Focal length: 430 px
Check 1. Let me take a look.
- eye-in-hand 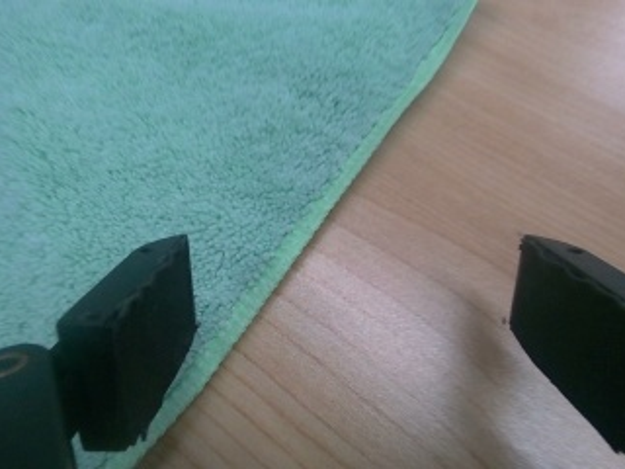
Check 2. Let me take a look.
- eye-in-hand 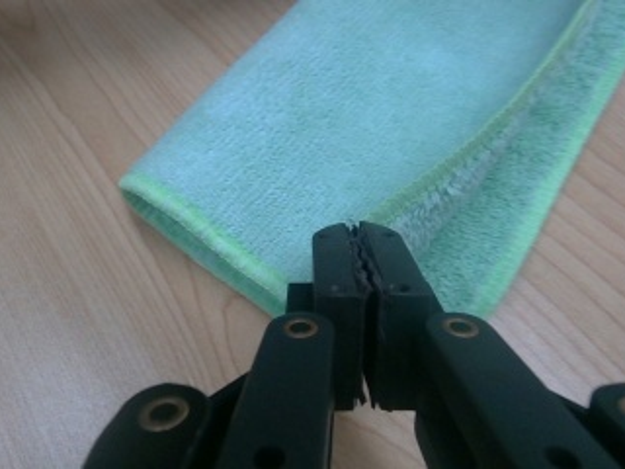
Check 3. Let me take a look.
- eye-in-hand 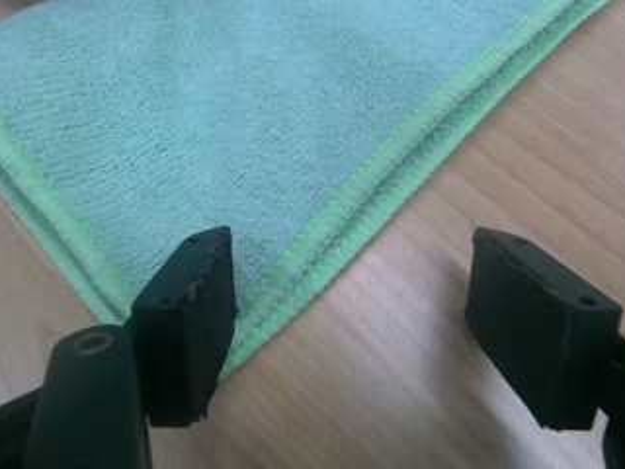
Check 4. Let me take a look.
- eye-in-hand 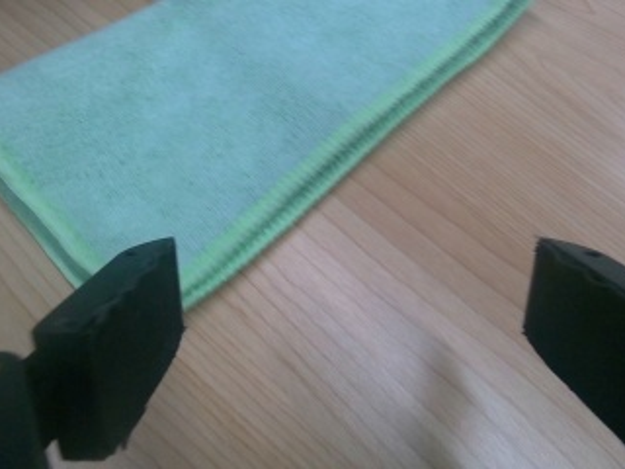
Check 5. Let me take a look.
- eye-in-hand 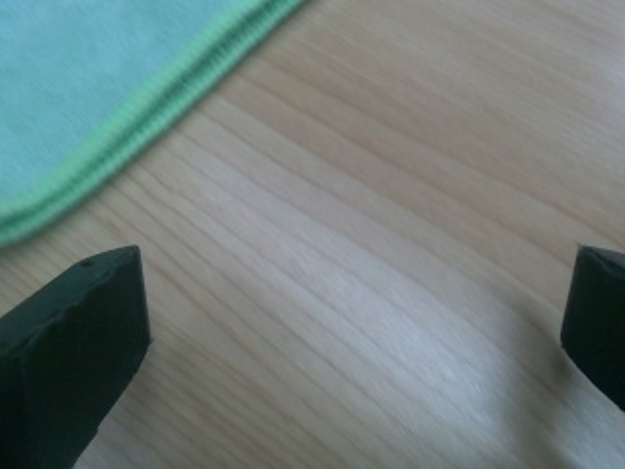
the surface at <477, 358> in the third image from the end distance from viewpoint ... 10.2 centimeters
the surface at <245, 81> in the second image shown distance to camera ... 17.2 centimeters
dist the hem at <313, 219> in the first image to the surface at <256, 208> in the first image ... 1.8 centimeters
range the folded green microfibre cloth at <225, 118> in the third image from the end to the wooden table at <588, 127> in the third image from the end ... 10.8 centimeters
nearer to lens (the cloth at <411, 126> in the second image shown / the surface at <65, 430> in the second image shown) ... the surface at <65, 430> in the second image shown
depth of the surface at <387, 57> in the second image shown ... 17.4 centimeters
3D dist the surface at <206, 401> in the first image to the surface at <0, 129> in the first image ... 10.7 centimeters
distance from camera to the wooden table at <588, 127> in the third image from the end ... 12.7 centimeters
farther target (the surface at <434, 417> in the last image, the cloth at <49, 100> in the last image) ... the cloth at <49, 100> in the last image
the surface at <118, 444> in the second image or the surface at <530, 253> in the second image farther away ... the surface at <530, 253> in the second image
